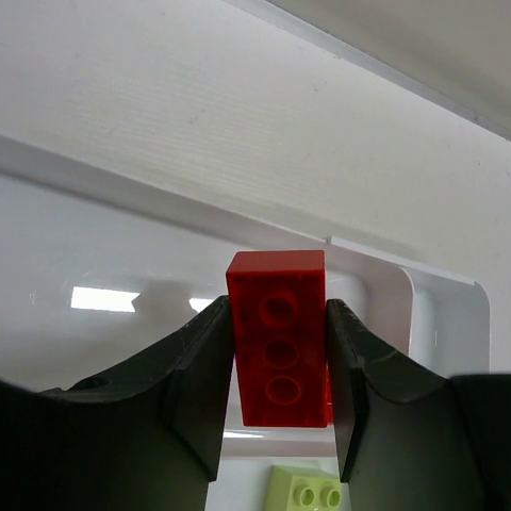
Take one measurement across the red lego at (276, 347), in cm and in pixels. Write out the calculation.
Actual size ≈ 6.3 cm
Endpoints: (275, 251), (278, 425)
Size in the image = √((278 - 275)² + (425 - 251)²) = 174 px
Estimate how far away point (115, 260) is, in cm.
18.5
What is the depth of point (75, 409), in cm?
4.3
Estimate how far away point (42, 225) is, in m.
0.171
